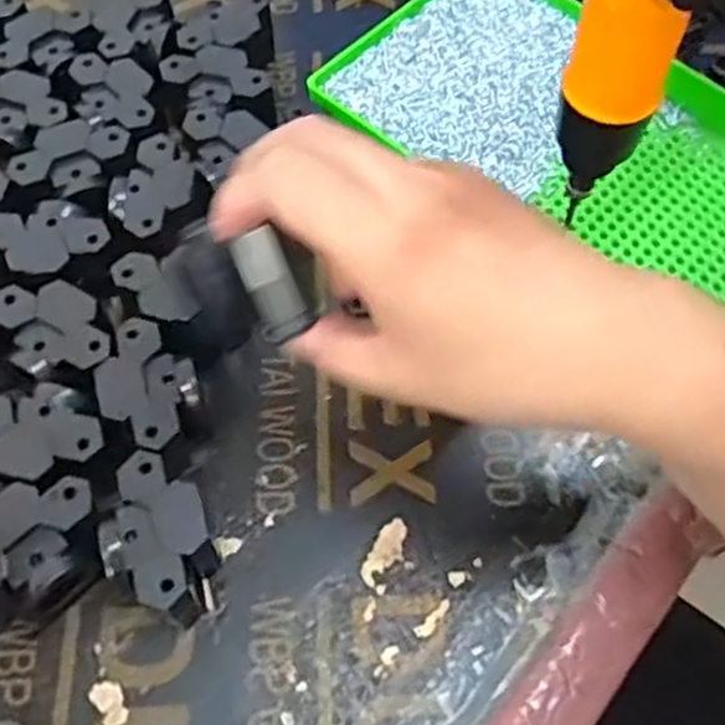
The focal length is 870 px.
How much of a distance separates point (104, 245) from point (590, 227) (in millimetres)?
233

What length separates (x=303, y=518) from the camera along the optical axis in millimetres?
385

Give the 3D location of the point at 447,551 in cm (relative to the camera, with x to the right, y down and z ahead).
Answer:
(3.6, 7.6, 38.2)

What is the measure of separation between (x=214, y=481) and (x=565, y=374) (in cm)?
18.9

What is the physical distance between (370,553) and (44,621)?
13.2 cm

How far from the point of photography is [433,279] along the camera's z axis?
0.251m

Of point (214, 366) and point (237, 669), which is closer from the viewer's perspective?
point (237, 669)

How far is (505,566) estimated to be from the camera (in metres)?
0.380

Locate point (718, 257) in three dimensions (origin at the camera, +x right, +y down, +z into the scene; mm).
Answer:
(175, -52, 424)

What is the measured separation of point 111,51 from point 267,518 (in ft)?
0.820

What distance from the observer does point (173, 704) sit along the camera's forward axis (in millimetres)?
358

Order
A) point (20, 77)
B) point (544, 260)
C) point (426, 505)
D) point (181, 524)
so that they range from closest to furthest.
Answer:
point (544, 260)
point (181, 524)
point (426, 505)
point (20, 77)

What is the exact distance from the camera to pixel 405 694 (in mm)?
359

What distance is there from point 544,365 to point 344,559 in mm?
158

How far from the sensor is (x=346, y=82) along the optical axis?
440mm

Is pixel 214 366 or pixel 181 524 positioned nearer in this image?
pixel 181 524

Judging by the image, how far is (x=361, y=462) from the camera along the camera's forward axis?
0.395 metres

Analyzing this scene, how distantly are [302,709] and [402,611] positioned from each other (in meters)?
0.052

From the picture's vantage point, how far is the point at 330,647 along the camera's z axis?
366 mm

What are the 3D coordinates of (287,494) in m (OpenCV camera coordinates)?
(-0.032, 0.054, 0.389)

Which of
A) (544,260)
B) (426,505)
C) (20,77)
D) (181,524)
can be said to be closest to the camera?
(544,260)

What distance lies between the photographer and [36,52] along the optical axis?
0.440 metres
